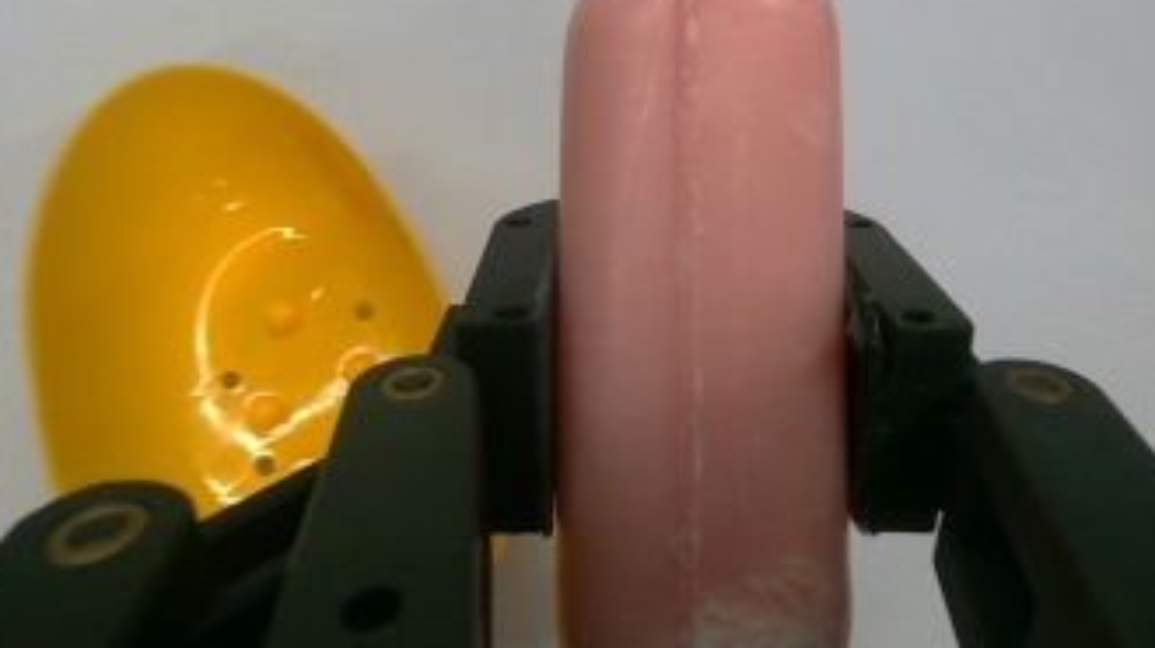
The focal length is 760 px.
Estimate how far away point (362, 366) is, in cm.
16.7
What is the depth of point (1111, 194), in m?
0.222
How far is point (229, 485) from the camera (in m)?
0.158
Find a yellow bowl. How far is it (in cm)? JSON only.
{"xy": [204, 302], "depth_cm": 16.3}
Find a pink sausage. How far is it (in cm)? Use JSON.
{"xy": [698, 338], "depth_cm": 8.0}
